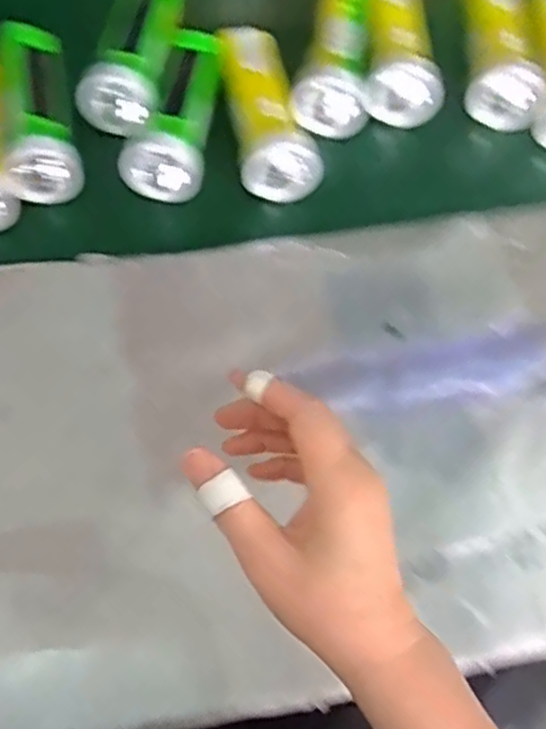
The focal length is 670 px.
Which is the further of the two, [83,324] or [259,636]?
[83,324]

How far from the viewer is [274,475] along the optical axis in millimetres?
360

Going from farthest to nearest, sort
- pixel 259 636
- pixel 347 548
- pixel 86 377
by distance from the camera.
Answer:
pixel 86 377, pixel 259 636, pixel 347 548

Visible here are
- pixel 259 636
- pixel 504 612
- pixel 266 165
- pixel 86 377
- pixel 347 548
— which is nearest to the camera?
pixel 347 548

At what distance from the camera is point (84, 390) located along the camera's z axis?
46.8 cm

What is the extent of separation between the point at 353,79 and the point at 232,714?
48.7 centimetres

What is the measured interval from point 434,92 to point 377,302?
195 millimetres

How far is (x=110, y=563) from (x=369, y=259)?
0.979ft

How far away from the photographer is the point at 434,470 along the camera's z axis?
467 mm

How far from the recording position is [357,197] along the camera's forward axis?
63.3cm

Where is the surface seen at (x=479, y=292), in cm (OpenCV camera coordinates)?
(14.9, -4.9, 51.9)

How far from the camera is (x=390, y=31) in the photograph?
0.593 metres

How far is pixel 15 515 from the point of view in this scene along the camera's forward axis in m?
0.419

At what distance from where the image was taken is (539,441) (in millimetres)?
481

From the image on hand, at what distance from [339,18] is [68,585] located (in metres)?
0.492

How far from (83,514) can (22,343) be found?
0.453 ft

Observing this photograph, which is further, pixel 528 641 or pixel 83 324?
pixel 83 324

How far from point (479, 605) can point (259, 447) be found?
0.194 m

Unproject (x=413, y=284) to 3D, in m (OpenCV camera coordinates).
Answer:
(0.103, -0.056, 0.524)

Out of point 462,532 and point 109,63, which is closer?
point 462,532

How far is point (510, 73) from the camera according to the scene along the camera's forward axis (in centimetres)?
59.3

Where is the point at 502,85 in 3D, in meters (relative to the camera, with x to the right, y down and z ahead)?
(0.181, -0.218, 0.596)

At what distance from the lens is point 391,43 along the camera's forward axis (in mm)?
588
